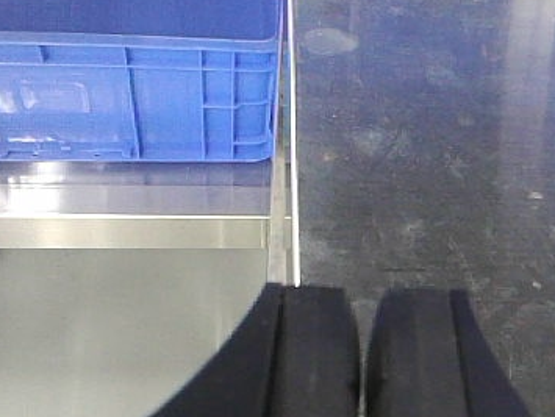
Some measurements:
distance from camera to point (164, 320)? No need to be exact. Say it as you would aloud. Answer: ninety-nine centimetres
Based on this photo, what's the distance between point (454, 141) and point (474, 383)? No need to be exact. Say it as you would aloud. Answer: twenty-one centimetres
Could you check which is nearer to the camera, point (454, 141) or point (474, 383)? Answer: point (474, 383)
Could you check if point (477, 255) is closer to the camera than 20 centimetres? Answer: no
Camera distance of point (454, 135)? No need to be exact. Say it as you would aloud. Answer: thirty centimetres
